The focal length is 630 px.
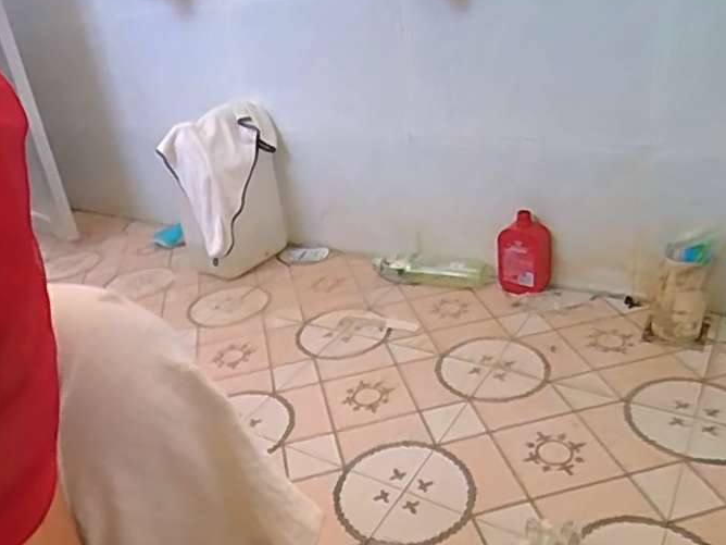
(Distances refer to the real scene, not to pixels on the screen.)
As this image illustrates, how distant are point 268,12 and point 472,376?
0.885 meters

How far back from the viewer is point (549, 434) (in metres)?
0.858

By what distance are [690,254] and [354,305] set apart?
60.4cm

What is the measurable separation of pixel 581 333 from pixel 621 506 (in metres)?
0.368

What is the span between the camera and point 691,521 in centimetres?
70.6

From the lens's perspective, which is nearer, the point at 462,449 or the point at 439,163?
the point at 462,449

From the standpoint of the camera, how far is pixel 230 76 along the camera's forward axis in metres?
1.448

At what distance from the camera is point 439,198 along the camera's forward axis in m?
1.490

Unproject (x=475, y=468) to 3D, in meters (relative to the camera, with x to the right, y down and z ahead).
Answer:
(0.147, 0.256, 0.822)

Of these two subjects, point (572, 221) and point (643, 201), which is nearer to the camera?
point (643, 201)

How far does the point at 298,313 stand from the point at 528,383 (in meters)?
0.491

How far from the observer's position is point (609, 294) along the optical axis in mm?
1147

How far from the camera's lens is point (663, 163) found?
1.053 metres

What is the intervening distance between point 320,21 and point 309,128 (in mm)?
279

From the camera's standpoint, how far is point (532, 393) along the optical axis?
93.7 centimetres

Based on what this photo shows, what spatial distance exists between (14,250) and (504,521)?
689mm

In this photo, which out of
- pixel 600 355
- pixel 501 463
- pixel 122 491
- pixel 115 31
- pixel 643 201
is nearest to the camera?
pixel 122 491

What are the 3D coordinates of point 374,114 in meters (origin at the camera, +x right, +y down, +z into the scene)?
(0.026, -0.359, 1.434)

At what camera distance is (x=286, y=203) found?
1.426 meters

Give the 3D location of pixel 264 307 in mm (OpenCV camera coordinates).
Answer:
(-200, 71, 1277)

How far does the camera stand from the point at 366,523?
76.6cm

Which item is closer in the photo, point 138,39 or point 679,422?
point 679,422

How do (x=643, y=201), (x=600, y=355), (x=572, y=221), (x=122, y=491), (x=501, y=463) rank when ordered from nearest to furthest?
1. (x=122, y=491)
2. (x=501, y=463)
3. (x=600, y=355)
4. (x=643, y=201)
5. (x=572, y=221)
